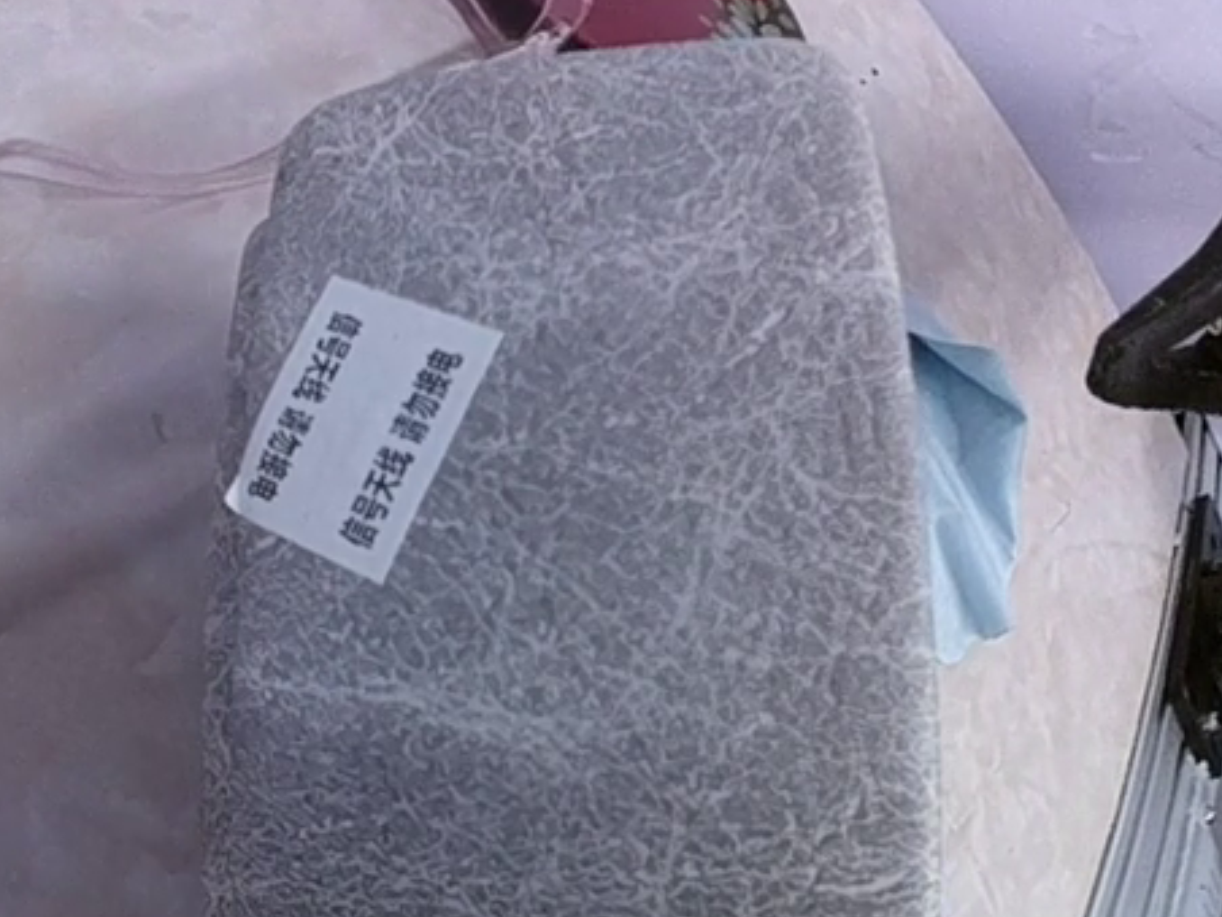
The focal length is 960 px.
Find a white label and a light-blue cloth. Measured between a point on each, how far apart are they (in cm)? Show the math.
White label: pixel (379, 377), depth ~ 8.8 cm
Light-blue cloth: pixel (969, 404), depth ~ 30.5 cm
Difference across the image ~ 16.2 cm
Depth difference = 30.5 - 8.8 = 21.7 cm
Straight-line distance = sqrt(difference across the image**2 + depth difference**2) = sqrt(16.2**2 + 21.7**2) = 27.1 cm
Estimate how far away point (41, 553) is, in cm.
14.2
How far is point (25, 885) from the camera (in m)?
0.13
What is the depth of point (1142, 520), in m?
0.44
